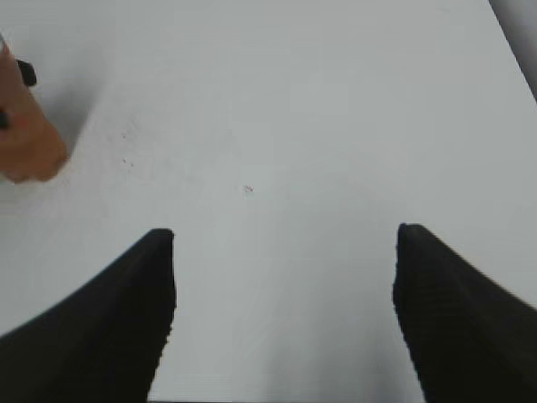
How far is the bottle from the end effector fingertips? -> 38.2cm
